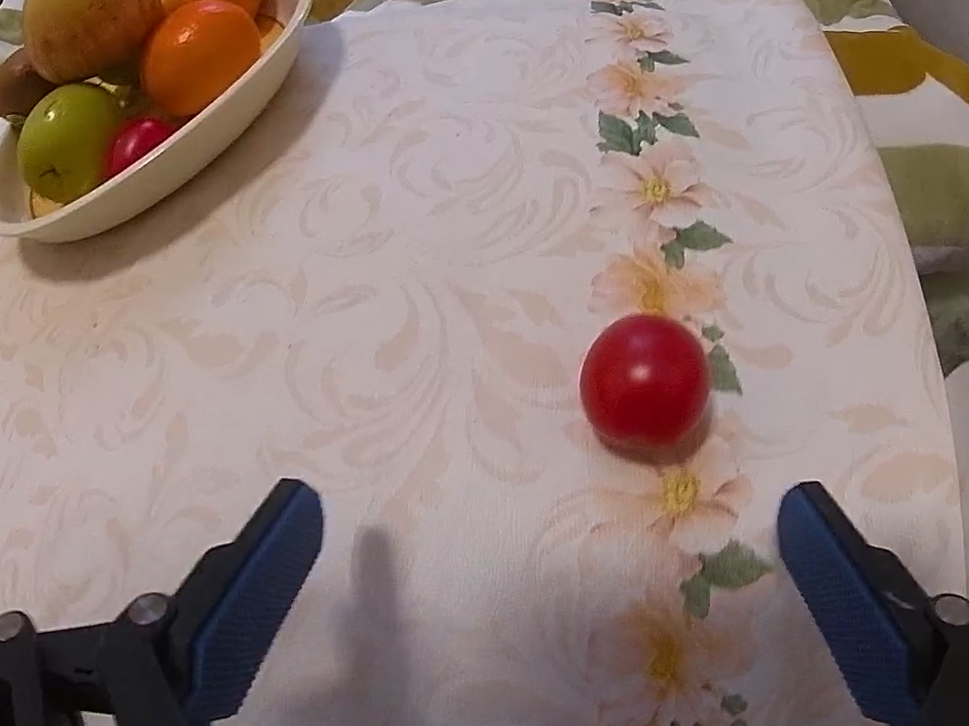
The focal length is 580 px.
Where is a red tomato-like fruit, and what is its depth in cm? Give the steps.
Position in the image: (645, 380)
Endpoints: (579, 387), (710, 387)
Size in pixels = 710 - 579 = 131 px
True size ≈ 3.1 cm
Depth = focal length * true size / size in pixels = 580 * 3.1 / 131 = 13.7 cm
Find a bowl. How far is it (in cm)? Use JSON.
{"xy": [192, 159], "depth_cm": 17.9}
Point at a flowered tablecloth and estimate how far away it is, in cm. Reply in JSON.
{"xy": [406, 290], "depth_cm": 16.9}
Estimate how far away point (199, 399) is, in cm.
15.3
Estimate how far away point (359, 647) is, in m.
0.119
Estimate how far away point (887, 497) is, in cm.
12.3
